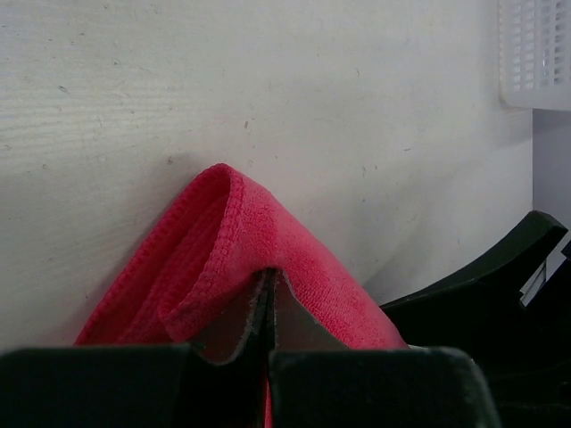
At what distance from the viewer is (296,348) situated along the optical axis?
0.238 ft

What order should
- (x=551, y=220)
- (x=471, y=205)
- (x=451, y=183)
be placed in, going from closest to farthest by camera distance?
1. (x=551, y=220)
2. (x=451, y=183)
3. (x=471, y=205)

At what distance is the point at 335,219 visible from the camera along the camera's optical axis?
0.223 metres

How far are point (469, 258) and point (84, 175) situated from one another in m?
0.387

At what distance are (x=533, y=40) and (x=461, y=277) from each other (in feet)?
1.099

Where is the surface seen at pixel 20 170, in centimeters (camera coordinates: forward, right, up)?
(11.2, -8.8, 1.5)

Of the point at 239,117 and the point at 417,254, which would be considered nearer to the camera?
the point at 239,117

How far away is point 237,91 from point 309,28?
0.066 m

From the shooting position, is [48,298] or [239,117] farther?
[239,117]

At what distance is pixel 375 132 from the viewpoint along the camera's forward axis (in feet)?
0.809

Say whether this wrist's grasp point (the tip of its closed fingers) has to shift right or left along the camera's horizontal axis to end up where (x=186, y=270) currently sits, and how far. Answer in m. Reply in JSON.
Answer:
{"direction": "left", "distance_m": 0.033}

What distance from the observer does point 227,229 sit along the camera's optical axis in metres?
0.126

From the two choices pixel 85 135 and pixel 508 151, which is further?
pixel 508 151

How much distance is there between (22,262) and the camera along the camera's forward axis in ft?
0.373

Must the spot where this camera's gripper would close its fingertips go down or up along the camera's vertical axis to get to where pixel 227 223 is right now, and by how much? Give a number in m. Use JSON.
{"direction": "up", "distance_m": 0.022}

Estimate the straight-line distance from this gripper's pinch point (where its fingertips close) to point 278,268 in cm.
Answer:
0.8

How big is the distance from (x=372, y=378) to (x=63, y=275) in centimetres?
12.6

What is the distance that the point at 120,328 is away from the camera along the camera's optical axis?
13.4 centimetres

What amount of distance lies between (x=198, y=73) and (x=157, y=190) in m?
0.055

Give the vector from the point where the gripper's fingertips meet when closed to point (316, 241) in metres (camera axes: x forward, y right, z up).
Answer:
(0.017, 0.020, 0.013)

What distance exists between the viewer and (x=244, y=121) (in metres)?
0.170

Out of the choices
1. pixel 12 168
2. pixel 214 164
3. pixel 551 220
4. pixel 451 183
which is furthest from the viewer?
pixel 451 183

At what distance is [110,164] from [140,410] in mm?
120

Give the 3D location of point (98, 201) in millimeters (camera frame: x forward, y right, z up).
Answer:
(128, -72, 6)

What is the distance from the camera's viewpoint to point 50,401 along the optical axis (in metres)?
0.030

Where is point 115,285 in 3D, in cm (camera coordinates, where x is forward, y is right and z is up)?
(13.1, -6.7, -2.6)

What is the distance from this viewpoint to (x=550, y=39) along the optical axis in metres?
0.366
